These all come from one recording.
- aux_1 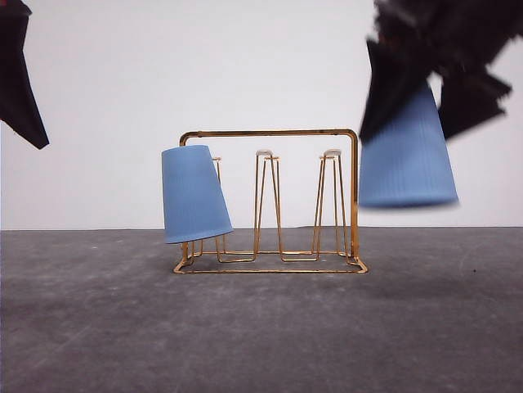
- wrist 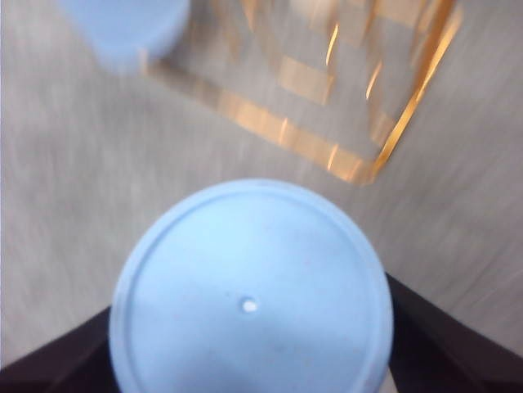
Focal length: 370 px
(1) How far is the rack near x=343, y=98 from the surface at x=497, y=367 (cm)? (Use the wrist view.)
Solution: About 24.2 centimeters.
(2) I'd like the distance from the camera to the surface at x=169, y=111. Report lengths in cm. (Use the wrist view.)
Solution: About 30.7 centimeters.
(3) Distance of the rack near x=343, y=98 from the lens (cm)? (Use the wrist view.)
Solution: About 28.2 centimeters.
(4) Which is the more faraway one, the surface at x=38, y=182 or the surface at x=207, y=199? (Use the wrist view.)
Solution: The surface at x=38, y=182.
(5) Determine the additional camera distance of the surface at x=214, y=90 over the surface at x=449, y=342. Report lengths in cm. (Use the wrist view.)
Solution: About 23.4 centimeters.
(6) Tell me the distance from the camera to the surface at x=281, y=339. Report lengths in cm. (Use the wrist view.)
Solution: About 7.5 centimeters.
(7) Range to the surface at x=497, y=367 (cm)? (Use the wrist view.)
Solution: About 6.3 centimeters.
